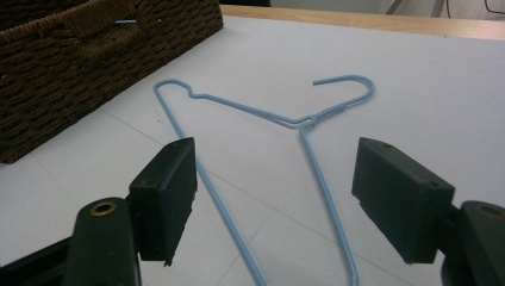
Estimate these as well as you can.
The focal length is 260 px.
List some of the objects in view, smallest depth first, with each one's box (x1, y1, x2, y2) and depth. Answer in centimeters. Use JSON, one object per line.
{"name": "blue wire hanger", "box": [154, 75, 375, 286], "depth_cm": 25.1}
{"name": "brown wicker basket", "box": [0, 0, 223, 163], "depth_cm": 29.5}

